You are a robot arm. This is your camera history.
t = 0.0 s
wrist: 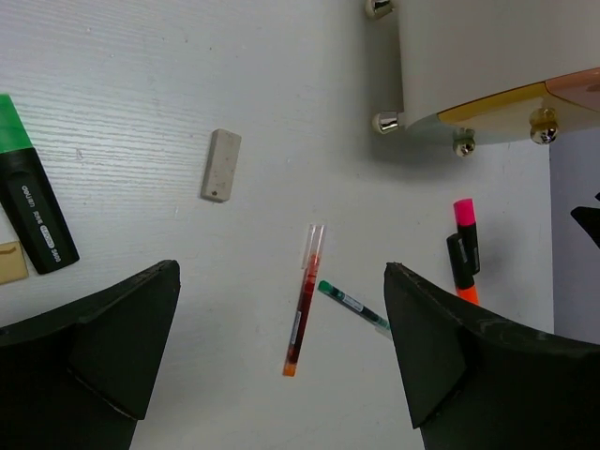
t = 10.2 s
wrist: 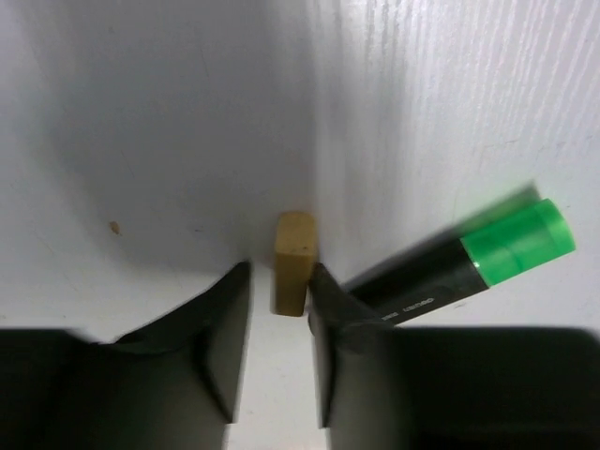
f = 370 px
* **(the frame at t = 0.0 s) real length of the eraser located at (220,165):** 57 mm
